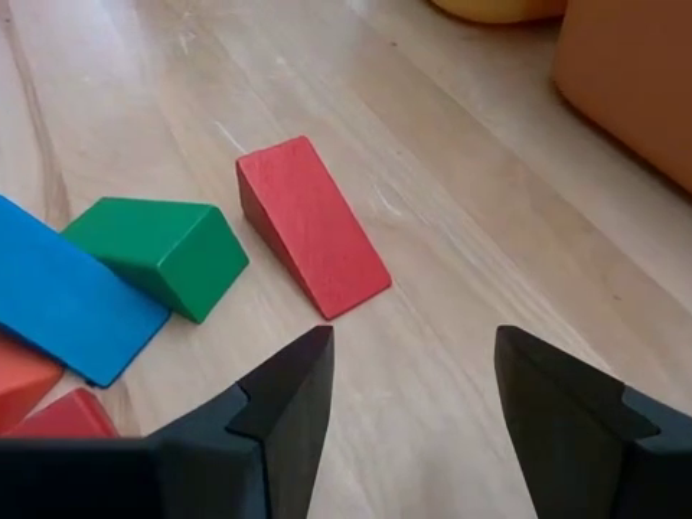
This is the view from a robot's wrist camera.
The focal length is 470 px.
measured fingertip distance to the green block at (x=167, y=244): 0.08m
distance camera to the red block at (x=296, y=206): 0.16m
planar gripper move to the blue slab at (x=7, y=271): 0.11m to the left, then 0.01m up
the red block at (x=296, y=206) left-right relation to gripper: Left
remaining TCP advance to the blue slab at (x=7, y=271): 0.03m
